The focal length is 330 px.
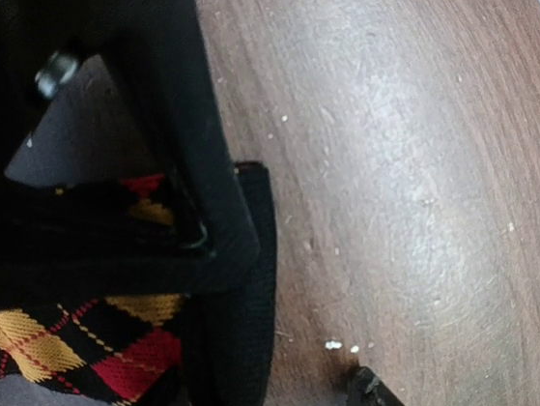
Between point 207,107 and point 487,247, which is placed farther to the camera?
point 487,247

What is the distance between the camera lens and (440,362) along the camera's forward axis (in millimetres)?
90

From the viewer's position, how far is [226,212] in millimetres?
66

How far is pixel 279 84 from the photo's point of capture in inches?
3.48

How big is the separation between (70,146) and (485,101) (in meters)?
0.135

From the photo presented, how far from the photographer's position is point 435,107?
86mm

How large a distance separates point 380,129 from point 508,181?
0.048m

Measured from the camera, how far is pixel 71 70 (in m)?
0.032

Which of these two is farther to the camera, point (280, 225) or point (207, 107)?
point (280, 225)

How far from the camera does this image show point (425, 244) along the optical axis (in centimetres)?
8.9

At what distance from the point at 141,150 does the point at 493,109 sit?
0.364 feet

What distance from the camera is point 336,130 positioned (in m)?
0.088

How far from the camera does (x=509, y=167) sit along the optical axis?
0.086 meters

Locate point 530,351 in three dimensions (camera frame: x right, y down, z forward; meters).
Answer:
(0.101, 0.056, 0.088)

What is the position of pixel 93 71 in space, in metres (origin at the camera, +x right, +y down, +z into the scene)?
(-0.058, -0.044, 0.091)

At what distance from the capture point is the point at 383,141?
0.088m

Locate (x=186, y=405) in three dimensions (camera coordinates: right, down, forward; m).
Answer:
(-0.027, 0.066, 0.090)

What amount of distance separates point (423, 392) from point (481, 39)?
4.80 inches

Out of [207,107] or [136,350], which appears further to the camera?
[136,350]

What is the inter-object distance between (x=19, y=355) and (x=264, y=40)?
144mm

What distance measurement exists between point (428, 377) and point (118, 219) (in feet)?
0.350
